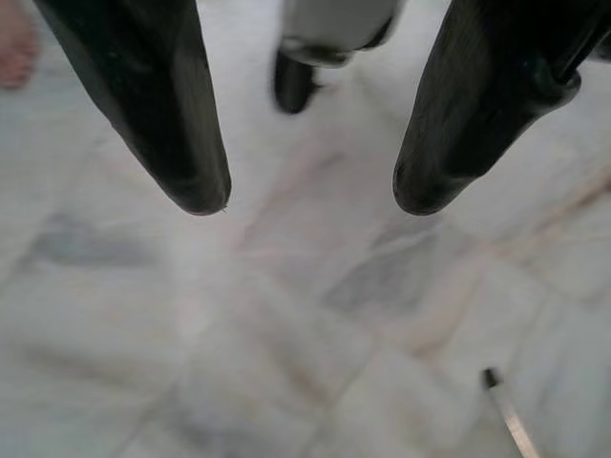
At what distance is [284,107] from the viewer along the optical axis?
0.44 m

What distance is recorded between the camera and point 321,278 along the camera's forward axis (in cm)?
66.6

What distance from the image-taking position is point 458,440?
30.23 inches

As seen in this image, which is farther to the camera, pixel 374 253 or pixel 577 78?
pixel 374 253

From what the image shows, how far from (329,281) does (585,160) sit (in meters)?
0.56

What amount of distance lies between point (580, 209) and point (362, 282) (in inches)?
18.35

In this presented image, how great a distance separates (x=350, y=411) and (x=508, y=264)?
0.42 m

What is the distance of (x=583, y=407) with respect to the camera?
782 mm

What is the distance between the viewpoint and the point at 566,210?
73.8cm

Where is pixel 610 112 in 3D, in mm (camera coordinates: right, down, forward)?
(588, -229, 721)

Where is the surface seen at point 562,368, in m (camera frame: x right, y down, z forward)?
(0.531, 0.283, 0.769)

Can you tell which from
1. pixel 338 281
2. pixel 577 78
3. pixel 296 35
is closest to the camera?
pixel 577 78

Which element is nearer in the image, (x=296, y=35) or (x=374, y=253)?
(x=296, y=35)

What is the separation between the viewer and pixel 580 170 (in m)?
0.73

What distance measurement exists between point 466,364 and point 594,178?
1.452 feet

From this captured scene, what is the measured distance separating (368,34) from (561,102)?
0.20 m

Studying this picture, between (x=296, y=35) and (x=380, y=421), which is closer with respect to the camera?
(x=296, y=35)

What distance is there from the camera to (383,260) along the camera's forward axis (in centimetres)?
68.2

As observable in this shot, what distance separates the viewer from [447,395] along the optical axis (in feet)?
2.47

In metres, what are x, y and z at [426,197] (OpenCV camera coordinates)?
(0.031, -0.009, 0.095)

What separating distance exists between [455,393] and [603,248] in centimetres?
41.6

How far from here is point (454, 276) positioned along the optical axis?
721 mm

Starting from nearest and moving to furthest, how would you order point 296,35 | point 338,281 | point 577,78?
point 577,78 < point 296,35 < point 338,281
